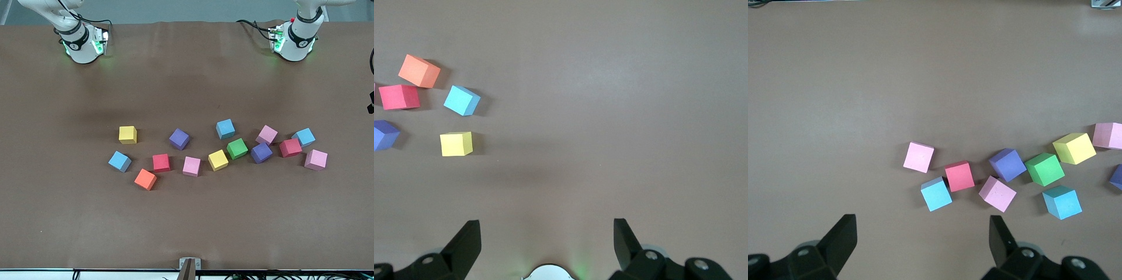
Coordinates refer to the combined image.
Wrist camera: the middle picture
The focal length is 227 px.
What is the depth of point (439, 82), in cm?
64.4
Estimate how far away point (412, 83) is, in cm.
64.5
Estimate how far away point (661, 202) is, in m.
0.69
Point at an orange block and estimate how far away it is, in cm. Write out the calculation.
Location: (418, 70)
Opposite edges: (414, 84), (425, 60)
Size in pixels = √((425 - 414)² + (84 - 60)²) = 26 px
Real size ≈ 6.9 cm
Depth = focal length × real size / size in pixels = 227 × 6.9 / 26 = 60.2 cm
